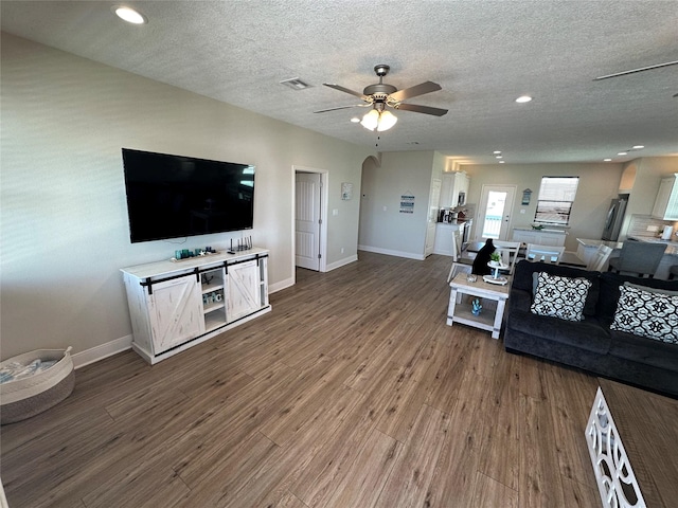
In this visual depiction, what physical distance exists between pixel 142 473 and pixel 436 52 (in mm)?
3374

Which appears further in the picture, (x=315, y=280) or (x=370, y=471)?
(x=315, y=280)

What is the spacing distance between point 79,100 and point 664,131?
6.92 m

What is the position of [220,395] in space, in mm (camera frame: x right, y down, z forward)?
(-983, 1177, 2246)

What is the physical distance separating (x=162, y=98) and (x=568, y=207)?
10069 millimetres

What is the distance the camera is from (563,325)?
2666 millimetres

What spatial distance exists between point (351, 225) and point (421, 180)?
6.91ft

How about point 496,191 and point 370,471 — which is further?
point 496,191

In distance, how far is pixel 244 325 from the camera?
337 centimetres

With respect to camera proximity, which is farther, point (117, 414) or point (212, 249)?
point (212, 249)

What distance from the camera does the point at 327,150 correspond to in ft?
16.5

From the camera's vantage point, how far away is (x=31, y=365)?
2123 mm

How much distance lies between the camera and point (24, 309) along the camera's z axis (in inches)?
86.0

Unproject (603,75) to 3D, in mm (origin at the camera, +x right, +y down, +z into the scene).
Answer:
(2156, -1456, 2201)

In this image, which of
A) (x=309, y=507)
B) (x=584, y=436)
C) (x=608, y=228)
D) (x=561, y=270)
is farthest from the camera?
(x=608, y=228)

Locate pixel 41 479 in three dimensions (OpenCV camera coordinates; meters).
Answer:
(-1.72, 1.31, 1.57)

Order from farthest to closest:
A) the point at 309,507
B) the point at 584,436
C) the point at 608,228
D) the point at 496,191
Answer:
the point at 496,191 → the point at 608,228 → the point at 584,436 → the point at 309,507

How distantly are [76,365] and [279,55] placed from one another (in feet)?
10.7

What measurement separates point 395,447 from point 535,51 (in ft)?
9.57

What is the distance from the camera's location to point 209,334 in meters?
3.04

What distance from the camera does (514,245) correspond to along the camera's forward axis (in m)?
5.14

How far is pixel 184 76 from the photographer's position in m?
2.54

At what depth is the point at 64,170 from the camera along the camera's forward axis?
2221 millimetres
